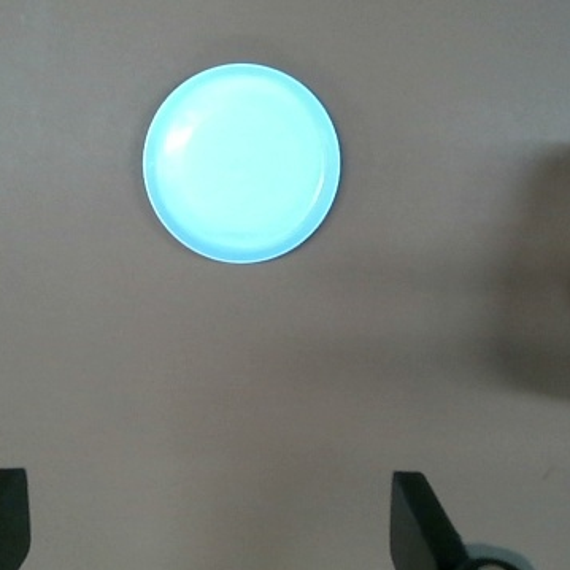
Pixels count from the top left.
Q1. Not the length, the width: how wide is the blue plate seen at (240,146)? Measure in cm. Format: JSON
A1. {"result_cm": 18.4}

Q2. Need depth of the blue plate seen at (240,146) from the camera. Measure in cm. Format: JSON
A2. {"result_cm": 58.8}

